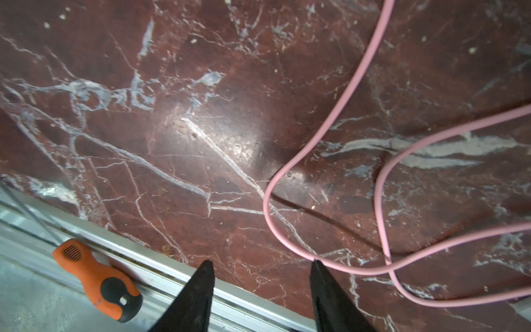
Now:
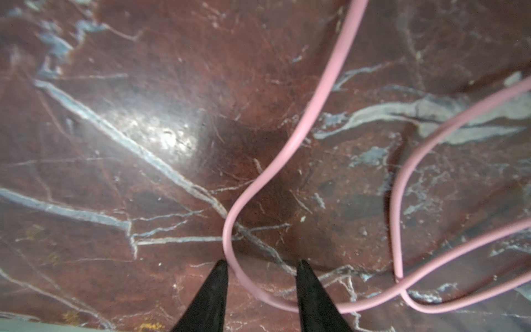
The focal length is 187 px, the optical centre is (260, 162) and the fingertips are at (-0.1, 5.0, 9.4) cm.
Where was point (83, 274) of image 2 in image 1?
[179, 221]
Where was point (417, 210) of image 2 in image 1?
[399, 214]
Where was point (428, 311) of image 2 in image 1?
[419, 303]
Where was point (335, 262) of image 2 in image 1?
[336, 244]
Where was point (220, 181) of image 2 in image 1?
[262, 176]
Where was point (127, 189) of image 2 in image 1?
[212, 174]
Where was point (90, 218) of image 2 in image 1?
[190, 188]
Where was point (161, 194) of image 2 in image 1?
[229, 179]
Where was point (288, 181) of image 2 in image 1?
[304, 181]
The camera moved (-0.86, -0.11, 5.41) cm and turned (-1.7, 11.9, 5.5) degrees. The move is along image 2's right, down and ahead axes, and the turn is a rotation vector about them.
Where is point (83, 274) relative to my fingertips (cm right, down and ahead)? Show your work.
Match in image 1: (179, 221)
Lens distortion: small
With the camera's turn undone = (179, 221) rotated by (1.7, -11.9, -5.5) degrees = (136, 232)
Parallax in x = 136 - 83 = 53 px
Pixels from centre = 136 - 260 = -124 px
Depth = (focal length · move right - pixels from centre · move ahead) / parallax = (187 · (-0.86) - (-124) · 5.41) / 53 = (-160.82 - (-670.84)) / 53 = 510.02 / 53 = 9.6 cm
Right of the camera ≈ -9.1 cm
Down from the camera ≈ 5.4 cm
From the fingertips = (right, down, depth) - fingertips = (-9.1, 5.4, 9.6) - (-0.1, 5.0, 9.4) = (-9.0, 0.4, 0.2) cm
Would closing now pinch that exact spot? no
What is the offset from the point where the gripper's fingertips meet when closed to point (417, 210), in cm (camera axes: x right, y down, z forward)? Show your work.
Match in image 1: (399, 214)
Lens distortion: small
With the camera's turn undone = (399, 214) rotated by (1.7, -11.9, -5.5) degrees = (349, 192)
Parallax in x = 349 - 417 = -68 px
Pixels from centre = 349 - 260 = 89 px
Depth = (focal length · move right - pixels from centre · move ahead) / parallax = (187 · (-0.86) - 89 · 5.41) / (-68) = (-160.82 - 481.49) / (-68) = -642.31 / (-68) = 9.4 cm
Right of the camera = (x - centre x) · depth / focal length = (417 - 260) · 9.4 / 187 = 7.9 cm
Down from the camera = (y - centre y) · depth / focal length = (210 - 162) · 9.4 / 187 = 2.4 cm
From the fingertips = (right, down, depth) - fingertips = (7.9, 2.4, 9.4) - (-0.1, 5.0, 9.4) = (8.0, -2.6, 0.0) cm
Would closing now pinch that exact spot? no
